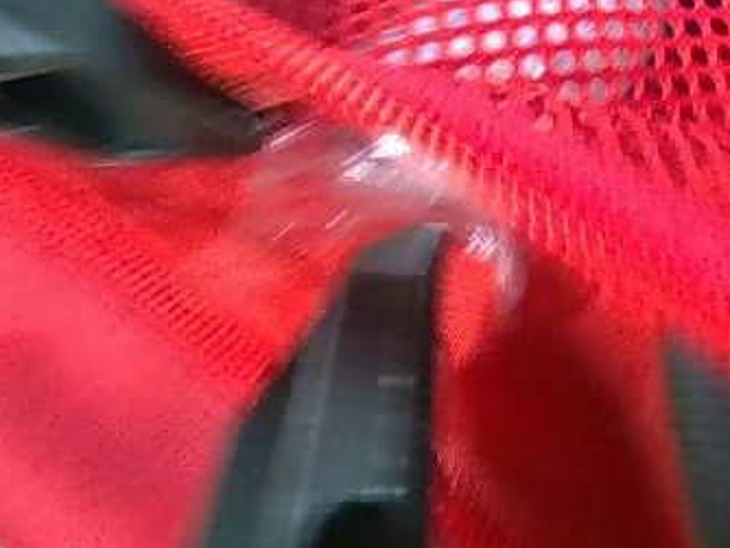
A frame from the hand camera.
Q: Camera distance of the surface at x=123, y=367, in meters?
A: 0.116 m
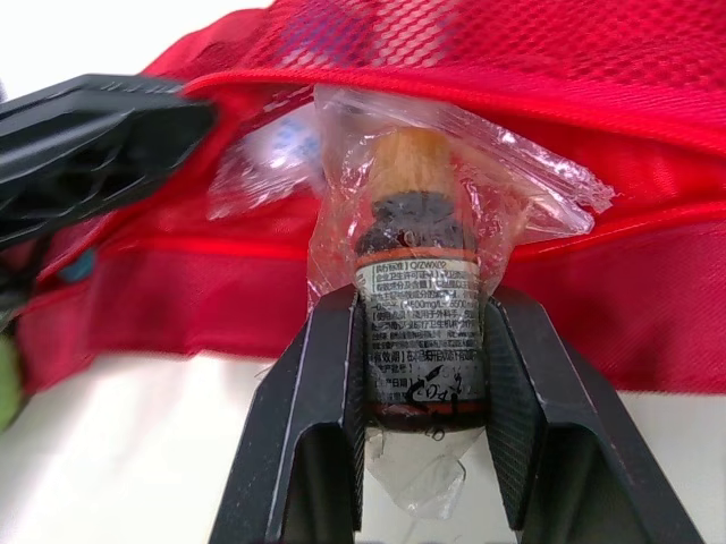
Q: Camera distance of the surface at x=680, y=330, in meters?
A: 0.087 m
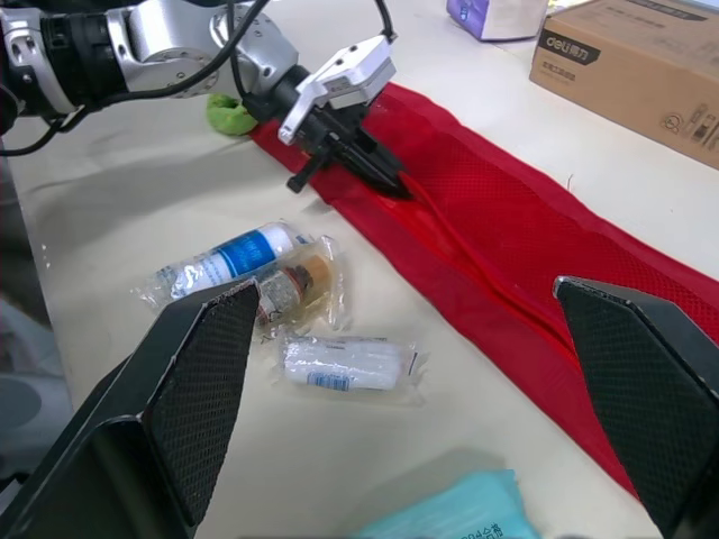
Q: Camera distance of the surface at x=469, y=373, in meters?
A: 0.266 m
